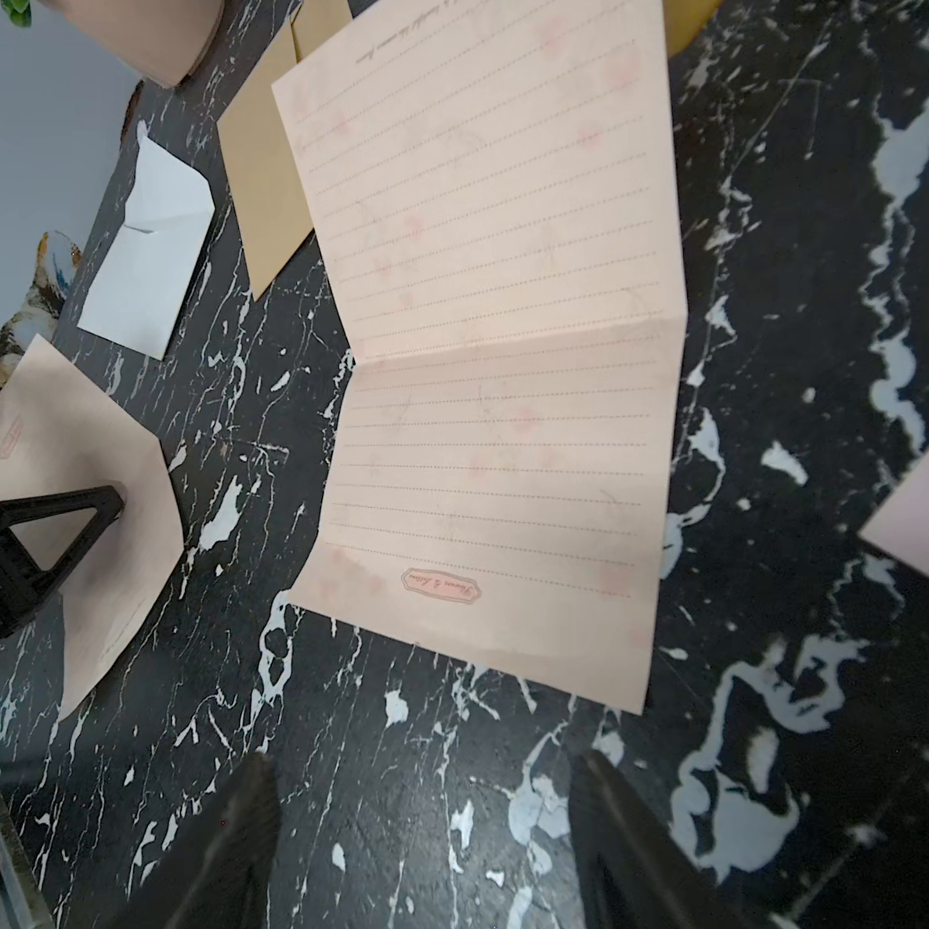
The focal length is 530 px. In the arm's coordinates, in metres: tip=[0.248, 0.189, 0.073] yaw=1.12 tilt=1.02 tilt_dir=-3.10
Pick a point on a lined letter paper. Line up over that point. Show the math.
Lined letter paper: at (480, 119)
Where the gripper would land: (571, 753)
Gap right in the picture ≈ 0.010 m (measured in the arm's xy plane; from this camera angle, the point appears left of the landing spot)
Gap up in the picture ≈ 0.168 m
Picture right, in the arm's axes = (cos(yaw), sin(yaw)) = (cos(1.12), sin(1.12)) = (0.436, 0.900)
Picture up, in the arm's axes = (-sin(yaw), cos(yaw)) = (-0.900, 0.436)
Move = gap right * picture right + gap up * picture up = 0.010 * (0.436, 0.900) + 0.168 * (-0.900, 0.436) = (-0.147, 0.082) m
Target = tip + move = (0.248, 0.189) + (-0.147, 0.082) = (0.101, 0.271) m
Length of the move = sqrt((-0.147)^2 + 0.082^2) = 0.168 m
Lined up to begin with (within 0.02 m)? 0.168 >= 0.02, so no
